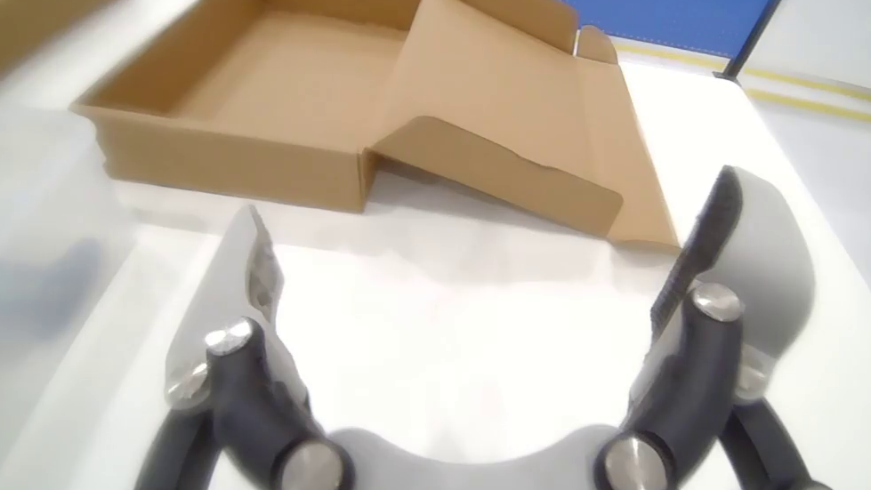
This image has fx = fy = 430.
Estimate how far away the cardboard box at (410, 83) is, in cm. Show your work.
True size ≈ 48.8 cm
Opposite edges: (144, 51), (633, 111)
Apparent size = sqrt((633 - 144)^2 + (111 - 51)^2) = 493 px
Distance from the camera = focal length * true size / apparent size = 430 * 48.8 / 493 = 42.6 cm
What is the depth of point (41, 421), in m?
0.216
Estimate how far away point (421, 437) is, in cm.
24.1
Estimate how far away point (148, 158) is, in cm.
31.2
